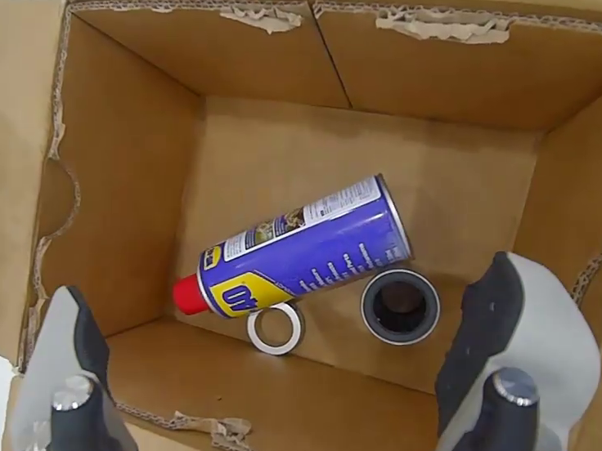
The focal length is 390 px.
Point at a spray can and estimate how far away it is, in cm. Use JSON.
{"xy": [344, 235], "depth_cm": 26.9}
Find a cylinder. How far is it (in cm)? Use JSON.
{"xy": [398, 301], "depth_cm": 28.0}
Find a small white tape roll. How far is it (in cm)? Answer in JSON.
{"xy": [289, 310], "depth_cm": 34.1}
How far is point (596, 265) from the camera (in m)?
0.166
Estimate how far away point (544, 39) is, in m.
0.159
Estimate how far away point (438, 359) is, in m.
0.323
